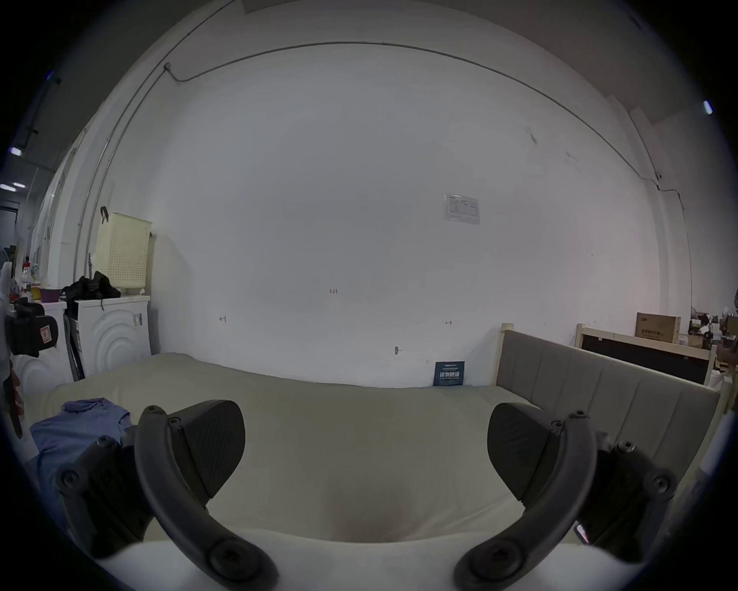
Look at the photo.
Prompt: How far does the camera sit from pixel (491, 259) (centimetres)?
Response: Approximately 112.0 cm.

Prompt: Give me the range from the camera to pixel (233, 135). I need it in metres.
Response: I'd estimate 1.032 m.

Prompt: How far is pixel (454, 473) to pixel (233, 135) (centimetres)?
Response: Roughly 203.8 cm.

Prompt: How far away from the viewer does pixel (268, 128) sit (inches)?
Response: It's roughly 41.1 in from the lens.

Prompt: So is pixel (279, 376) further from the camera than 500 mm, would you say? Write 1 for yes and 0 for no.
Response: 1

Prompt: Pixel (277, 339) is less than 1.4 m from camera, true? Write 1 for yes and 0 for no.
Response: 1

